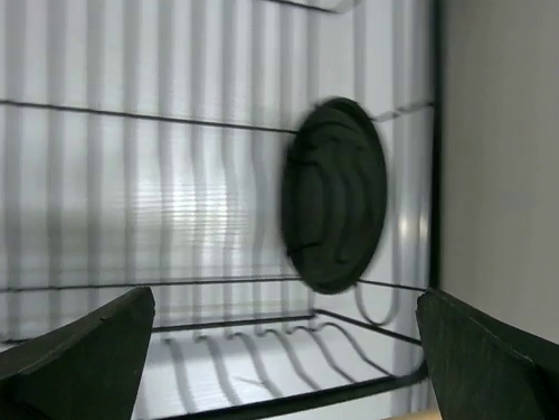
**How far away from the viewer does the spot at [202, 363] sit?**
15.1in.

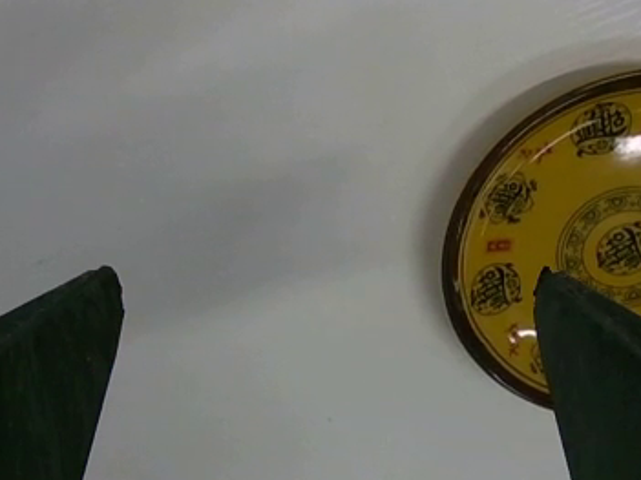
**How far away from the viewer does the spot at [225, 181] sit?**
11.1in.

